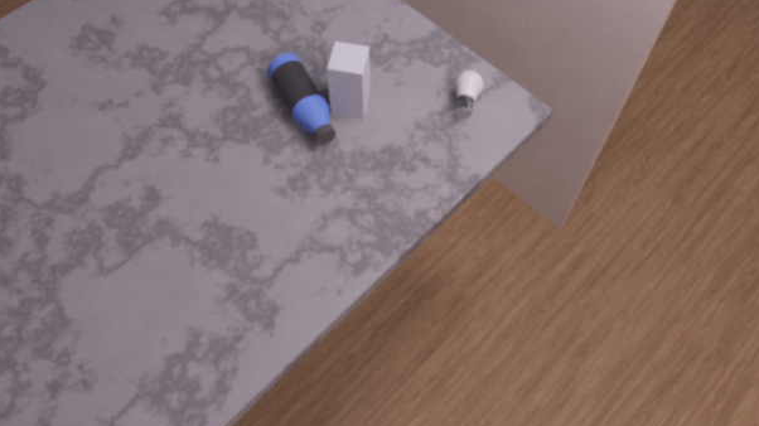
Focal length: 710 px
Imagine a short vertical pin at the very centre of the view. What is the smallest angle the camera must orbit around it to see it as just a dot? Approx. 27°.
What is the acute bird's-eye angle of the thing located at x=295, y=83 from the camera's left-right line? Approx. 61°.
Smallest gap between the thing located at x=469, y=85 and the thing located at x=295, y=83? Approx. 18 centimeters.
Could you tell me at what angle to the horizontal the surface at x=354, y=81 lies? Approx. 90°.
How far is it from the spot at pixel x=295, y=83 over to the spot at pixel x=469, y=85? Approx. 25 centimeters.
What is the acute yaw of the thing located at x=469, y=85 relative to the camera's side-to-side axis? Approx. 76°.
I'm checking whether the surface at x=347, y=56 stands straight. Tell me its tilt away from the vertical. Approx. 90°.
